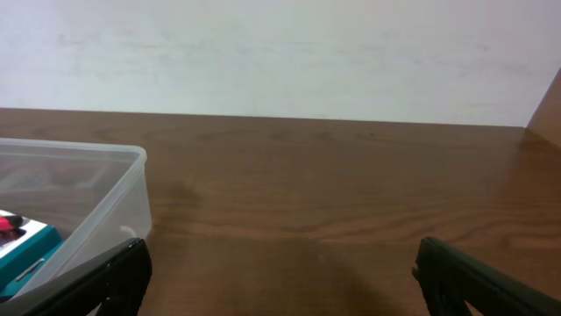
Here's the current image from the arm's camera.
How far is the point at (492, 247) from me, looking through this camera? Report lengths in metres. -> 0.320 metres
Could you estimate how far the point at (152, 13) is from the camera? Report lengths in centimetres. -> 50.5 centimetres
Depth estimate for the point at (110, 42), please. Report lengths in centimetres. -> 53.2 centimetres
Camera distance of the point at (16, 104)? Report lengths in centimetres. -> 60.5 centimetres
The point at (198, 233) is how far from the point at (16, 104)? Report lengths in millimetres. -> 584 millimetres
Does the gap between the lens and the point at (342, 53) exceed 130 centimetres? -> nope
